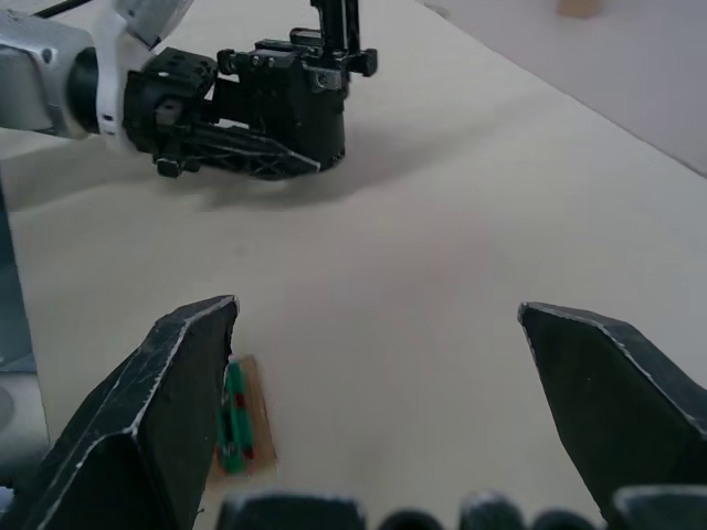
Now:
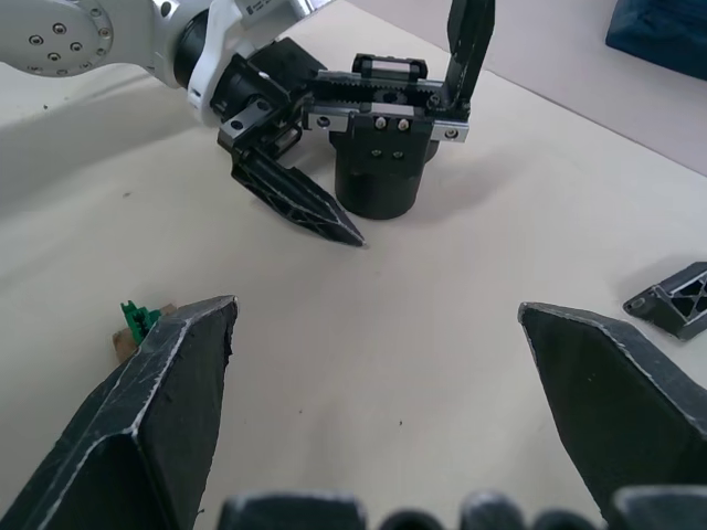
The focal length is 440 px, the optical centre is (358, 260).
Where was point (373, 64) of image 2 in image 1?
moved
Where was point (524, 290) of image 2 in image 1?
hidden
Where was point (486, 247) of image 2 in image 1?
hidden
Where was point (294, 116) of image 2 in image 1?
moved
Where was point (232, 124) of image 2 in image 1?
moved
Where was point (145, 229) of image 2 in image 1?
[251, 266]
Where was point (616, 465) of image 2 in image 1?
on the gripper
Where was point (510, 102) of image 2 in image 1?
[652, 175]
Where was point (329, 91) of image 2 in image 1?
moved
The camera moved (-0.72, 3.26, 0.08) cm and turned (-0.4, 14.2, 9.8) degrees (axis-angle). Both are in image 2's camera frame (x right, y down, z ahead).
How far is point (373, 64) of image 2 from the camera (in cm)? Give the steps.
In image 1: it moved, so can't triangulate
Estimated depth: about 20.5 cm
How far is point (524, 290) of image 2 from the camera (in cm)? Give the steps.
In image 1: hidden, so can't triangulate
Estimated depth: about 20.9 cm
